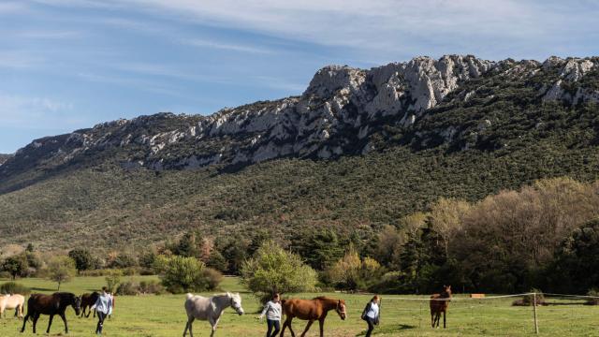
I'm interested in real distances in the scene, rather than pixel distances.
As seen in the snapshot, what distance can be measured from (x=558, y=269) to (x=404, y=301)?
46.0ft

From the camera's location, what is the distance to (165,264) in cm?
7731

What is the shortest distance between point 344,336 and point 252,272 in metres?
25.1

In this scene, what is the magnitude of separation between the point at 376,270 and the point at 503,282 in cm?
2391

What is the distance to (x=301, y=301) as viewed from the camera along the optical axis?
72.4ft

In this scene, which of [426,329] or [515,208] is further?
[515,208]

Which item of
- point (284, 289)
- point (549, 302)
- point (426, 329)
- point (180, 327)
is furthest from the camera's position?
point (284, 289)

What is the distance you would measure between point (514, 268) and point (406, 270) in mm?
13625

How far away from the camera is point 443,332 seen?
23922mm

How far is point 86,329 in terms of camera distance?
90.8 feet

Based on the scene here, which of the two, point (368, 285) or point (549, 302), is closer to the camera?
point (549, 302)

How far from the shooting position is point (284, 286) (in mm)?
48812

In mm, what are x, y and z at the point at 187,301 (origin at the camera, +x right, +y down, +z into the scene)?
(-4673, 5572, 23453)

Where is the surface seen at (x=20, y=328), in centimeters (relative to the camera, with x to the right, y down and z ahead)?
(-1324, 756, 2661)

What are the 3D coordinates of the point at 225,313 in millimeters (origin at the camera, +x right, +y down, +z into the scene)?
(-5692, 11061, 42938)

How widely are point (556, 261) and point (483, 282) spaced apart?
9.88 m

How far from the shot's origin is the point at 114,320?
34031 mm

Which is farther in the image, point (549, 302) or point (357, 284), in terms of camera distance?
point (357, 284)

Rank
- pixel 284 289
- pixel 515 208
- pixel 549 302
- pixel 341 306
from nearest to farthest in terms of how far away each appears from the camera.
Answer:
pixel 341 306 → pixel 549 302 → pixel 284 289 → pixel 515 208

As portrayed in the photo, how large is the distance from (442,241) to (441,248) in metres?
1.70

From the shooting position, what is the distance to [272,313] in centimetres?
2084

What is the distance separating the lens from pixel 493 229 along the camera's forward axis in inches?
2434

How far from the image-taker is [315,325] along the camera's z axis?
102 ft
